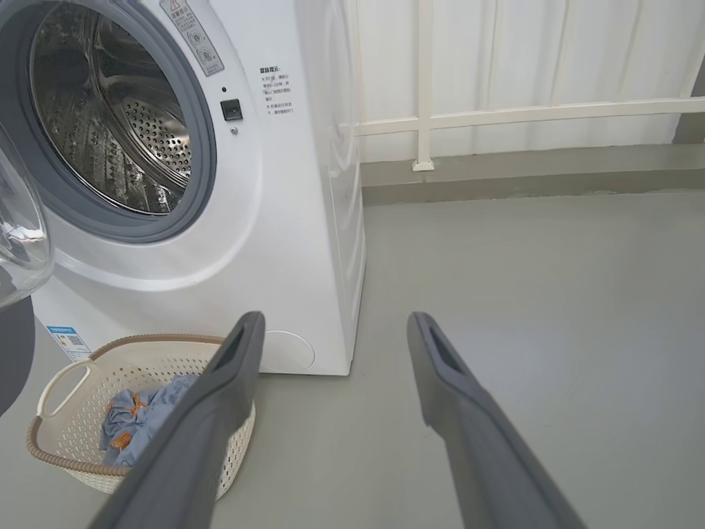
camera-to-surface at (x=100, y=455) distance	21 inches.
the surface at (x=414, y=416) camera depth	22 inches.
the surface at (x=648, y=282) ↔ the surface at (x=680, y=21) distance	30 inches.
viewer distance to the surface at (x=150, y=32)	14 inches.
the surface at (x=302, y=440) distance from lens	21 inches.
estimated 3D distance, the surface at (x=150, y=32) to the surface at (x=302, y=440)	22 inches.
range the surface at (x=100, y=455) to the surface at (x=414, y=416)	19 inches.
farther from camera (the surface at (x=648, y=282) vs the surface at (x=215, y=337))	The surface at (x=648, y=282).
